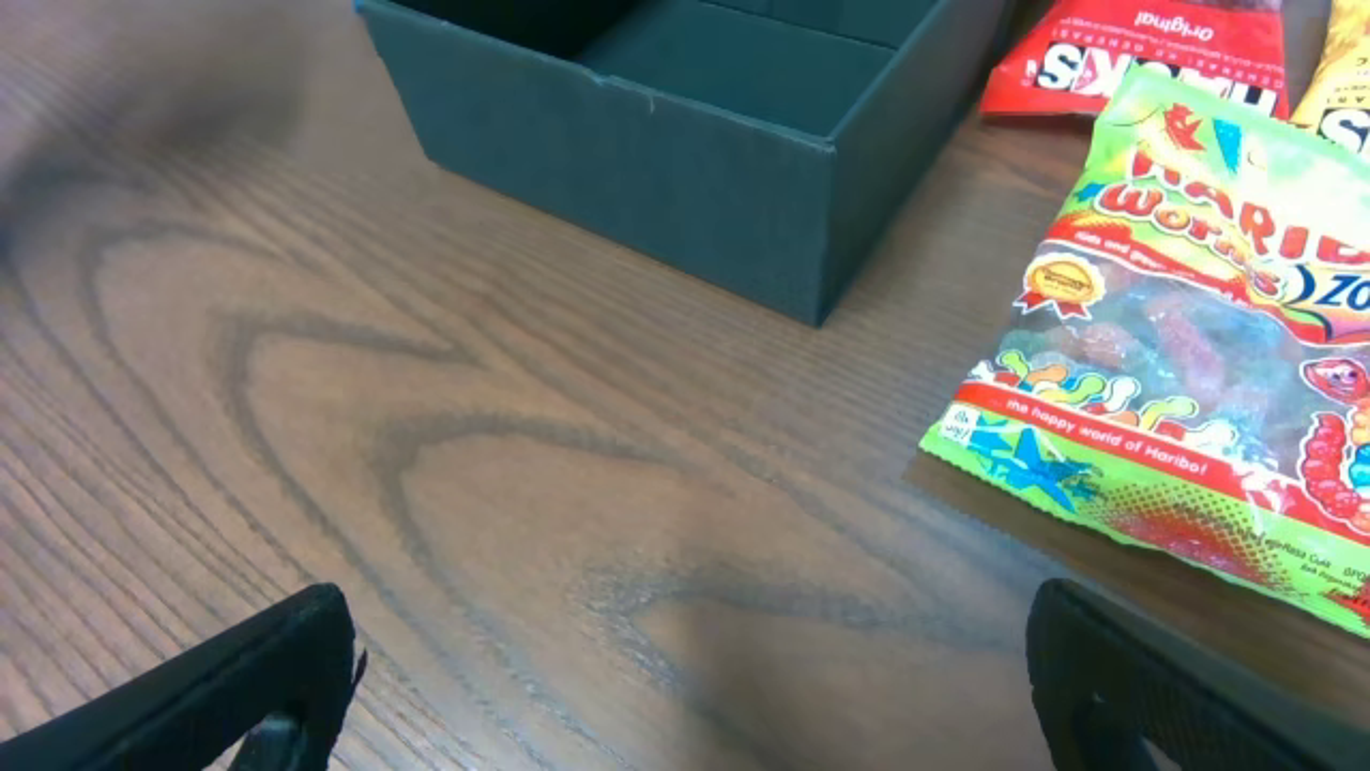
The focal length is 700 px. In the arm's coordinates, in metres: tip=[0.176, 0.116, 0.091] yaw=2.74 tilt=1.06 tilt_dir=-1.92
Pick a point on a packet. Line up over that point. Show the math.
Packet: pixel (1159, 414)
Where the gripper would land: (718, 755)
Gap right in the picture ~ 0.131 m
Gap up in the picture ~ 0.082 m
Picture right, in the arm's axes = (cos(yaw), sin(yaw)) = (cos(2.74), sin(2.74)) = (-0.920, 0.391)
Picture up, in the arm's axes = (-sin(yaw), cos(yaw)) = (-0.391, -0.920)
Move = gap right * picture right + gap up * picture up = 0.131 * (-0.920, 0.391) + 0.082 * (-0.391, -0.920) = (-0.153, -0.024) m
Goal = tip + move = (0.176, 0.116) + (-0.153, -0.024) = (0.023, 0.092) m
Distance to move = sqrt((-0.153)**2 + (-0.024)**2) = 0.155 m
Lined up to begin with (within 0.02 m)? 0.155 >= 0.02, so no
